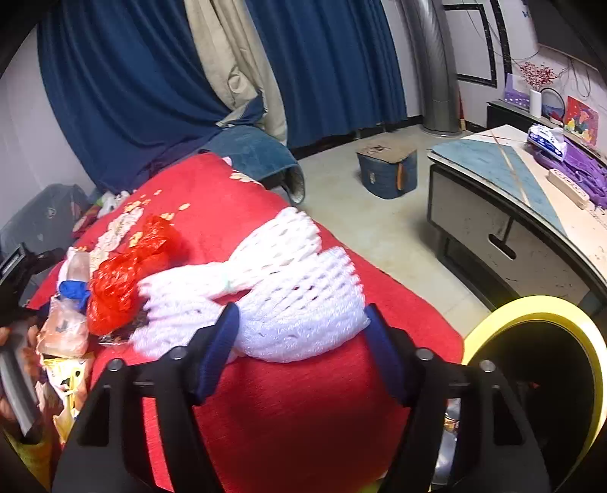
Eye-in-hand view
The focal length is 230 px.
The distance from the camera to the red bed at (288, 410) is 10.1 centimeters.
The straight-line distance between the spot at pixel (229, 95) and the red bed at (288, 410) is 161.3 centimeters.
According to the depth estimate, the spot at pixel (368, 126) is 175.2 centimeters from the camera.
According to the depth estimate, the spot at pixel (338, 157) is 167.6 centimeters from the camera.
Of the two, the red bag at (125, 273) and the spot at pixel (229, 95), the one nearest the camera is the red bag at (125, 273).
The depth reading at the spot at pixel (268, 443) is 8.8 centimeters.
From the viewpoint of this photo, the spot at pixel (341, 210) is 118.3 centimeters away.
